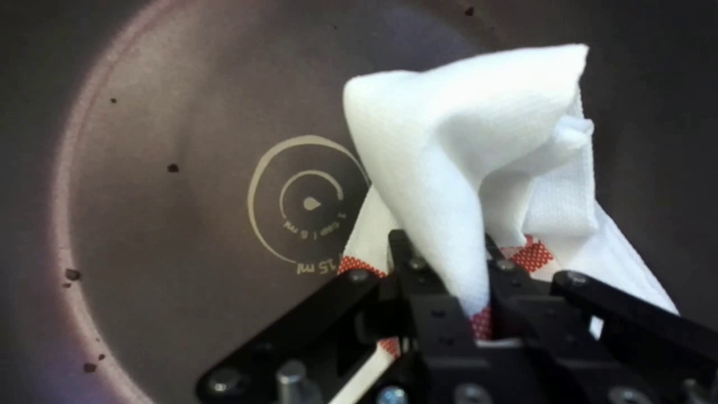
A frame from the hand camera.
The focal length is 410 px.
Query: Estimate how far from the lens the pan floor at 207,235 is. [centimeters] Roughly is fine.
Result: 19 centimeters
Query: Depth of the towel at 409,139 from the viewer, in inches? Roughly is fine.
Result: 5 inches
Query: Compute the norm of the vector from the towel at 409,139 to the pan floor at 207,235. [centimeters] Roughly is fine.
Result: 11 centimeters
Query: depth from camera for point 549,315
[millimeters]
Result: 100 millimeters
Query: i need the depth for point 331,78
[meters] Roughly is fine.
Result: 0.18 meters
